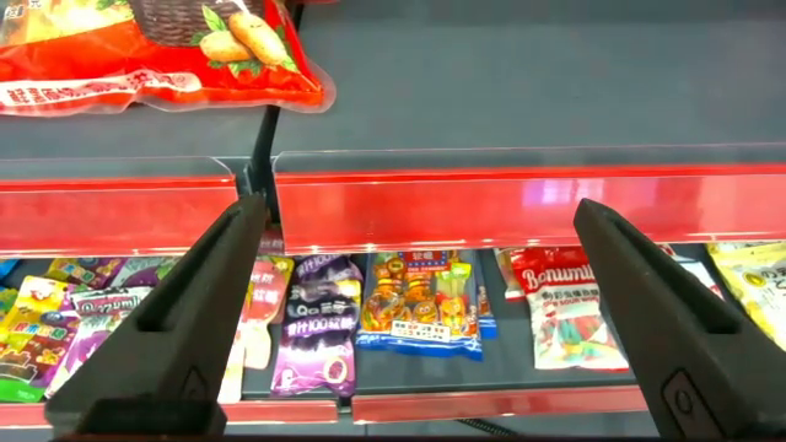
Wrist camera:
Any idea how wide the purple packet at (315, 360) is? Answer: Approx. 0.089 m
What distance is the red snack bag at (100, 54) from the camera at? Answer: Approx. 0.190 m
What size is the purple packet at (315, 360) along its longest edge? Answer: Approx. 0.134 m
